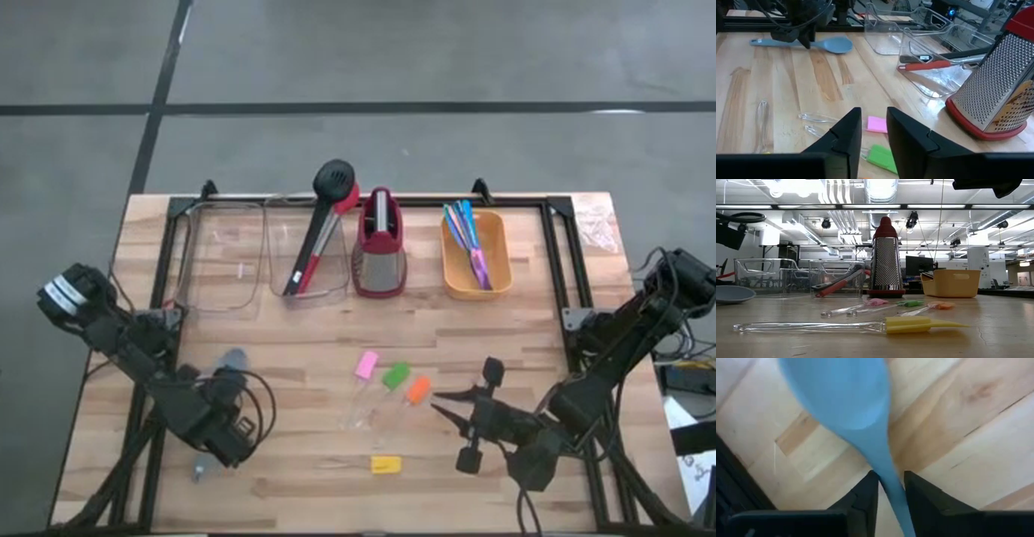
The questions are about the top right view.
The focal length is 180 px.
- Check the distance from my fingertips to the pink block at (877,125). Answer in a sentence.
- The pink block at (877,125) is 23.2 cm away.
